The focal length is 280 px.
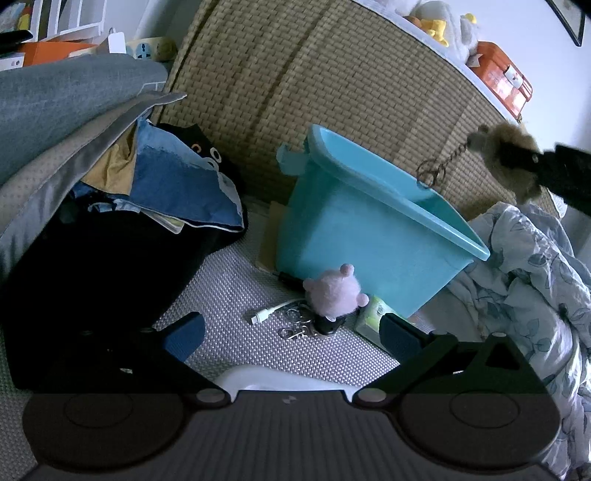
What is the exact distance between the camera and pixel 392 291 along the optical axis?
0.327m

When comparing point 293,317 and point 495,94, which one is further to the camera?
point 495,94

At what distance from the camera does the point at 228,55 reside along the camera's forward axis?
36.5 centimetres

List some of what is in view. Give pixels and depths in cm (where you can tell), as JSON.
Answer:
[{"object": "pink plush toy", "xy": [334, 292], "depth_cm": 25.9}, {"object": "green packet", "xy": [371, 314], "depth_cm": 29.5}, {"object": "rumpled floral sheet", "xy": [523, 265], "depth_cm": 32.6}, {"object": "turquoise bin", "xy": [369, 236], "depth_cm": 27.7}, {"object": "white cable plug", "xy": [267, 313]}]

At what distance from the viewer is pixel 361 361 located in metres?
0.271

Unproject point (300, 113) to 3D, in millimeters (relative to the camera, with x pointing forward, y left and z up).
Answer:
(425, -14, 226)

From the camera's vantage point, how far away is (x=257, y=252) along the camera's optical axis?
348mm

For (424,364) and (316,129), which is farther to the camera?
(316,129)

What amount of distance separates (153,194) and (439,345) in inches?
10.13

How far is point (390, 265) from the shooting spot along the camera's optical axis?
0.984ft

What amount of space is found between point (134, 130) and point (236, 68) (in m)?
0.236

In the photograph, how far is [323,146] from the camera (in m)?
0.256

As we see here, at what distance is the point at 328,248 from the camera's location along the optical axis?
291 mm

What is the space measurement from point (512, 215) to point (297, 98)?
1.428ft

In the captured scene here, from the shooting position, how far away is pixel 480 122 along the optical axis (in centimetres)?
44.3

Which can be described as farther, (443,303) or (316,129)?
(443,303)

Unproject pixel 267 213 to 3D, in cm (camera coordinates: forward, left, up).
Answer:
(43.5, 3.8, 5.4)

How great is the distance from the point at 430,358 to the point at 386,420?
33 mm
